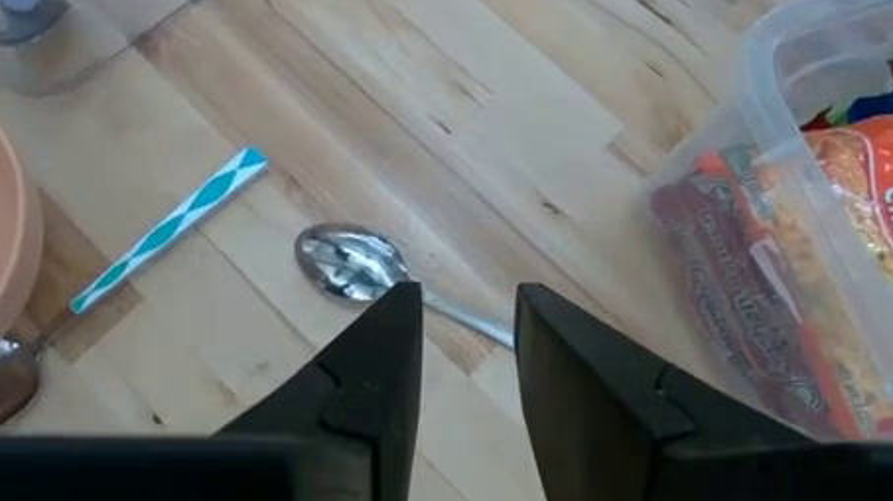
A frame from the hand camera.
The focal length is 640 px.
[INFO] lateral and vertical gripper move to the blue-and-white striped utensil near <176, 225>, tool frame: 13.2 cm left, 7.2 cm down
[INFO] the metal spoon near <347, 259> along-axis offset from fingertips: 21.0 cm
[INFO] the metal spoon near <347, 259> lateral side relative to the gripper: left
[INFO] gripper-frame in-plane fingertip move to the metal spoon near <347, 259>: 4.5 cm left, 9.3 cm down
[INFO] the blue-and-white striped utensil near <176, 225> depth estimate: 32.6 cm
